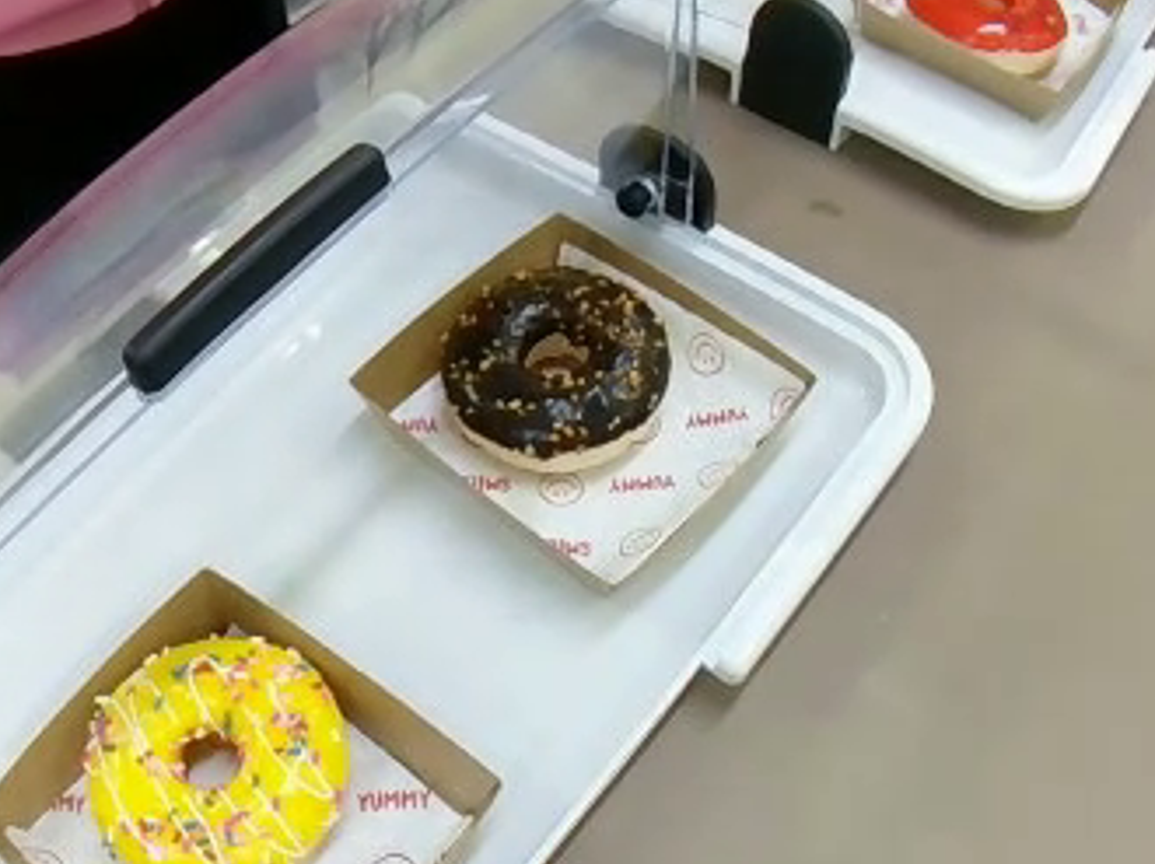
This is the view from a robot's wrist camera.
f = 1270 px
Of the two ends of the x-interval covering the yellow donut @ (232, 690) and the red-glazed donut @ (985, 1), which, right or left, is set by the yellow donut @ (232, 690)? Answer: left
Someone told to hand over the left one of the red-glazed donut @ (985, 1) and the yellow donut @ (232, 690), as seen in this photo, gives the red-glazed donut @ (985, 1). Was that wrong? Answer: yes
Scanning the photo from top to bottom, do you reach the dark chocolate donut @ (551, 411) before the red-glazed donut @ (985, 1)? Answer: no
Taking the top-left corner as the origin, which would have the minimum y pixel coordinate, the yellow donut @ (232, 690) or the dark chocolate donut @ (551, 411)? Answer: the dark chocolate donut
